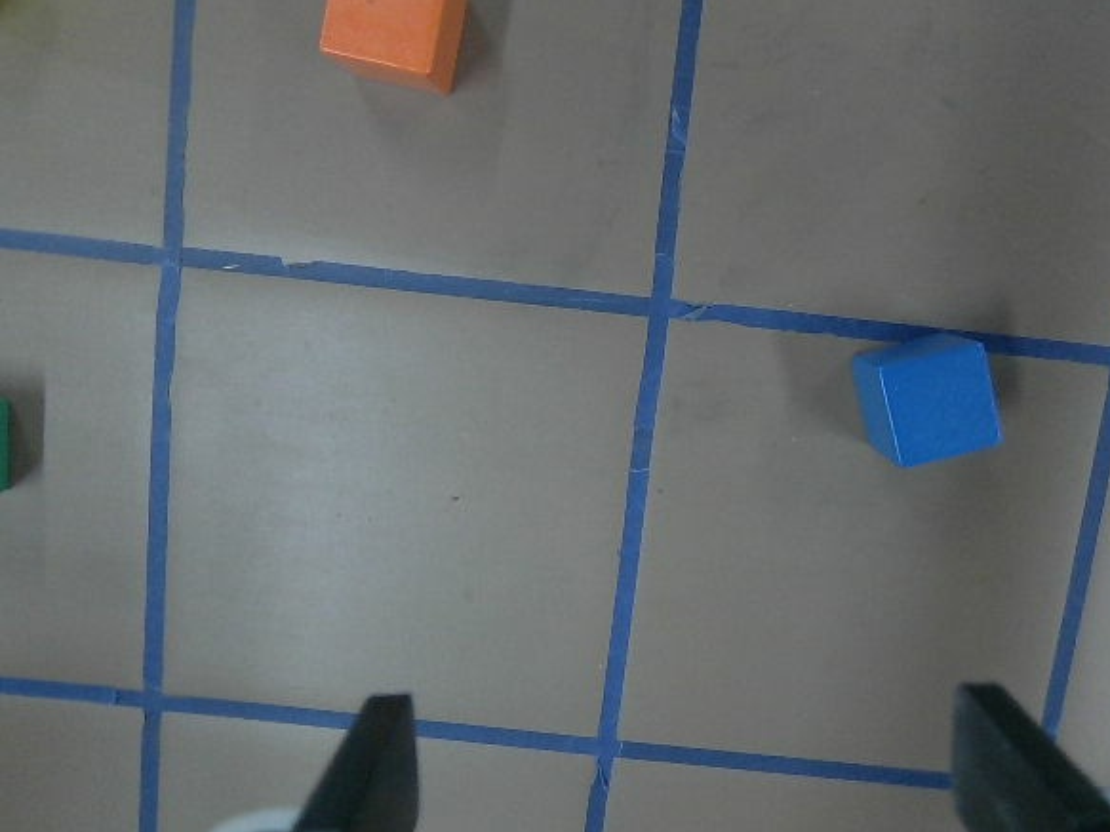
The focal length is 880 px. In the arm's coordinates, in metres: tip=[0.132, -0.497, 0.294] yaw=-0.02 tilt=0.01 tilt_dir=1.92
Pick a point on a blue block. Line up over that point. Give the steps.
Blue block: pixel (924, 389)
Where the gripper would land: (642, 458)
Offset right in the image: about 0.126 m
Offset up in the image: about 0.038 m
Image right, in the arm's axes = (cos(yaw), sin(yaw)) = (cos(-0.02), sin(-0.02)) = (1.000, -0.020)
Image up, in the arm's axes = (-sin(yaw), cos(yaw)) = (0.020, 1.000)
Move = offset right * image right + offset up * image up = 0.126 * (1.000, -0.020) + 0.038 * (0.020, 1.000) = (0.127, 0.035) m
New position = tip + move = (0.132, -0.497) + (0.127, 0.035) = (0.259, -0.462) m
Length of the move = sqrt(0.127^2 + 0.035^2) = 0.132 m
Lined up to begin with (within 0.02 m)? 0.132 >= 0.02, so no
